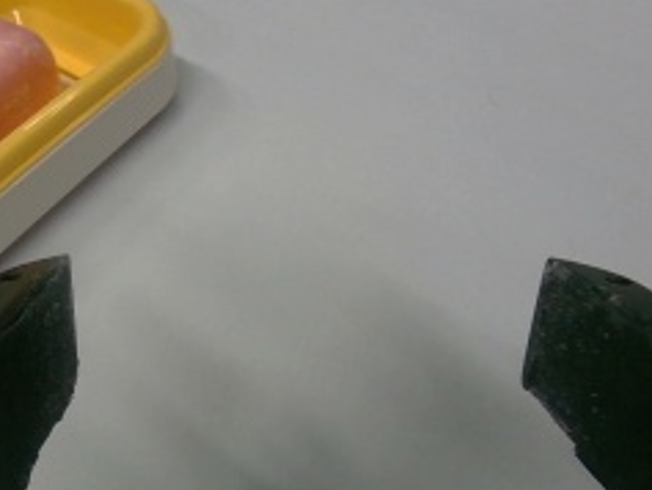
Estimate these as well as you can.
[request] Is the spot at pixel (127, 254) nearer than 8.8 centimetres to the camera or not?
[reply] No
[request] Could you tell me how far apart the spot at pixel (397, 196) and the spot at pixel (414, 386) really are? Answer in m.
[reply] 0.066 metres
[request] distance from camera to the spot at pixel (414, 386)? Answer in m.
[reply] 0.166 metres
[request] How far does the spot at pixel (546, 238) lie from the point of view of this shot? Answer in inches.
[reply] 7.8 inches
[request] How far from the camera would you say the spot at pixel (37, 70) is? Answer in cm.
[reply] 17.9 centimetres
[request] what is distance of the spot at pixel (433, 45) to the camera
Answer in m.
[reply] 0.250 metres
